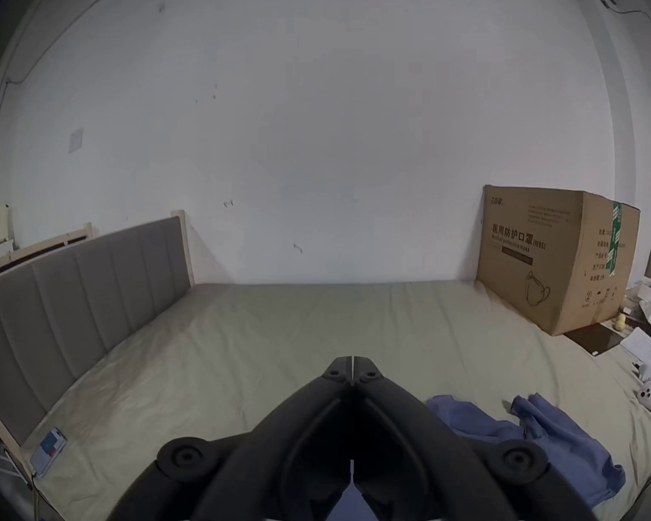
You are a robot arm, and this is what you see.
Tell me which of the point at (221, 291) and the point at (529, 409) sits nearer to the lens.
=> The point at (529, 409)
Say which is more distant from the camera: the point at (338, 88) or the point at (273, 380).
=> The point at (338, 88)
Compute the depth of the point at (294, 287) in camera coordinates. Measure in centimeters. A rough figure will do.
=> 109 cm
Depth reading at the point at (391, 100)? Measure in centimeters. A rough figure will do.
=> 92 cm
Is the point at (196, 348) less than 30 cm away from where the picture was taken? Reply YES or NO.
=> NO
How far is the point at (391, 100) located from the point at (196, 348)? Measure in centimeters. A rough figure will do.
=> 123 cm
